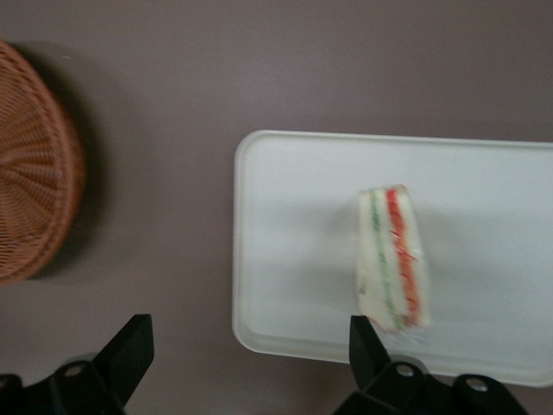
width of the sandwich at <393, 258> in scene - 0.070 metres
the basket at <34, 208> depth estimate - 0.410 metres
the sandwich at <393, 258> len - 0.148 metres
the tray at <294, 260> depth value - 0.392 metres
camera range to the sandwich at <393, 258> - 0.336 metres
